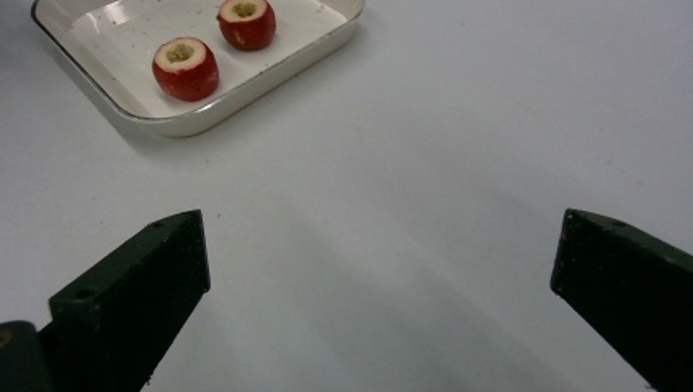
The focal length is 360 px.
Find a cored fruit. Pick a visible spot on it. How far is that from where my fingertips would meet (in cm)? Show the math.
Where the fingertips would meet: at (374, 216), depth ≈ 11.2 cm
Cored fruit: at (183, 64), depth ≈ 16.7 cm
Forward = object depth − fingertip depth = 16.7 − 11.2 = 5.5 cm
Right of the fingertips ≈ -8.6 cm
Down from the fingertips ≈ -6.9 cm
Straight-line distance = √(forward² + right² + down²) = √(5.5² + (-8.6)² + (-6.9)²) = 12.3 cm
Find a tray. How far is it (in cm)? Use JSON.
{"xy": [107, 33], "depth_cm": 21.1}
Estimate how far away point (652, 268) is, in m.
0.06
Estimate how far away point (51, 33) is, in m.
0.20
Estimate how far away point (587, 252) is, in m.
0.08
